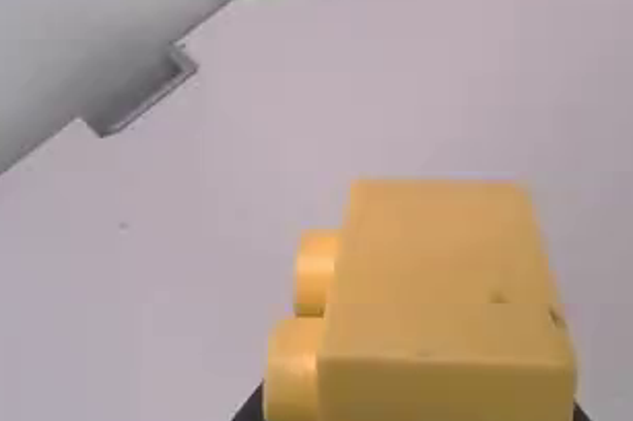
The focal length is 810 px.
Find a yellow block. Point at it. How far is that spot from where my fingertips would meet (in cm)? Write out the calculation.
Where the fingertips would meet: pixel (405, 405), depth ≈ 9.5 cm
Yellow block: pixel (446, 364), depth ≈ 6.2 cm
Forward = object depth − fingertip depth = 6.2 − 9.5 = -3.3 cm
Right of the fingertips ≈ 0.3 cm
Down from the fingertips ≈ -1.5 cm
Total distance = √(forward² + right² + down²) = √((-3.3)² + 0.3² + (-1.5)²) = 3.6 cm
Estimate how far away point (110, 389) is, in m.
0.337
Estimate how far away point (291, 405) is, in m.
0.071
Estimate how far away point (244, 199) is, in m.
0.387
